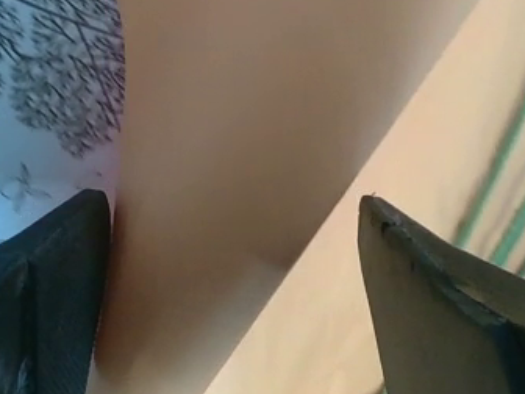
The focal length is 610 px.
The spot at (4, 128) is 0 mm above the table.
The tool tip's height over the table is 33 mm.
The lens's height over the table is 136 mm.
